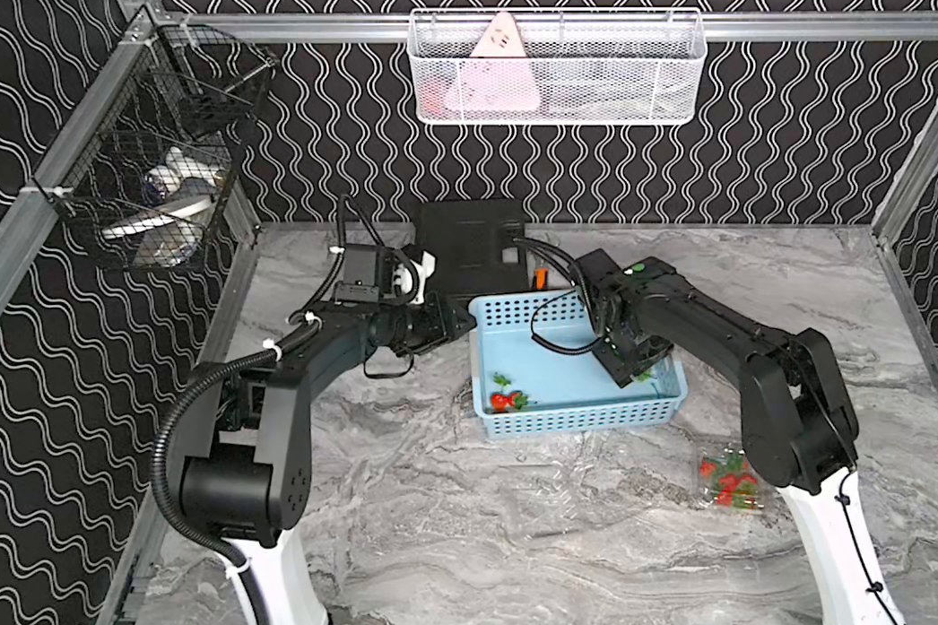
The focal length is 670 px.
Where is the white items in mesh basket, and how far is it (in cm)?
(178, 194), 87.6 cm
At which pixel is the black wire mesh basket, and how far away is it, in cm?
(148, 184), 85.1 cm
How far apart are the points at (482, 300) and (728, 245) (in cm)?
48.1
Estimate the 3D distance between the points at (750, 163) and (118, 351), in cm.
101.8
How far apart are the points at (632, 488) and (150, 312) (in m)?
0.73
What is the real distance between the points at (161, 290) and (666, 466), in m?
0.79
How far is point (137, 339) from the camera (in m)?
0.92
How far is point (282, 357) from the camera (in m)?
0.57
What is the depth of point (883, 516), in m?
0.89
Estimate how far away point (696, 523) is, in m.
0.89
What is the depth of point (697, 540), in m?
0.87
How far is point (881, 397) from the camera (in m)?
1.01
